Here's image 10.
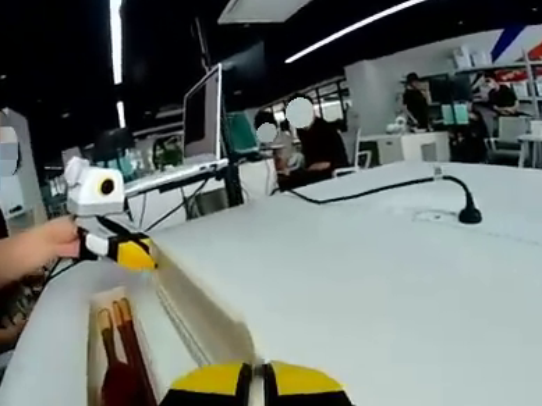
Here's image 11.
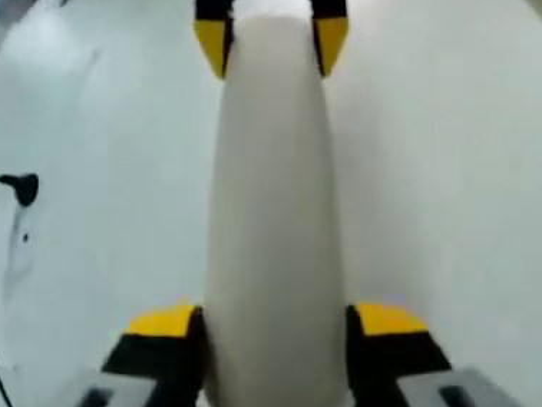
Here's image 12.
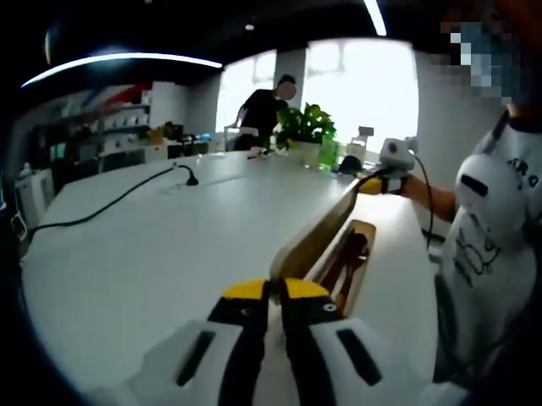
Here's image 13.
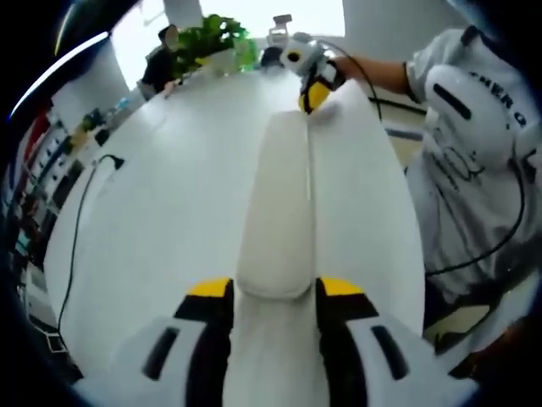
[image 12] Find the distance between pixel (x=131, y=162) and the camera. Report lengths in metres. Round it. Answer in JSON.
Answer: {"answer_m": 2.9}
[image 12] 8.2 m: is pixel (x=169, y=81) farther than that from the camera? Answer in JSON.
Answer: {"answer": false}
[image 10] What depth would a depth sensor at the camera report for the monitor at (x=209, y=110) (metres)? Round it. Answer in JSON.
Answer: {"answer_m": 0.7}
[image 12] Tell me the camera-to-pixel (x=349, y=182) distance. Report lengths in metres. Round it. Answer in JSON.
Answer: {"answer_m": 0.7}
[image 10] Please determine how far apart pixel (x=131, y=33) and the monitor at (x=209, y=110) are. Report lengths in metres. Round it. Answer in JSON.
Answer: {"answer_m": 3.6}
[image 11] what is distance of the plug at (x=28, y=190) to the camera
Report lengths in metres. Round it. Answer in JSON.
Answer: {"answer_m": 0.2}
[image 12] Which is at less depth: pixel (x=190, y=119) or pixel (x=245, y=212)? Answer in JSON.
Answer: {"answer": "pixel (x=245, y=212)"}
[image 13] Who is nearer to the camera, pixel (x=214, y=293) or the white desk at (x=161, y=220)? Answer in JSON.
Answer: {"answer": "pixel (x=214, y=293)"}
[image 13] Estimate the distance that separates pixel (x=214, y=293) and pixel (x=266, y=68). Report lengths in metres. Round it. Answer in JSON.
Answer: {"answer_m": 0.8}
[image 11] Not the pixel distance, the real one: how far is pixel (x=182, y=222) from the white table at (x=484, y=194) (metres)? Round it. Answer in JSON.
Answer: {"answer_m": 0.2}
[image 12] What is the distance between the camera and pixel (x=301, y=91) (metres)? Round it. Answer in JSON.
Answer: {"answer_m": 2.5}
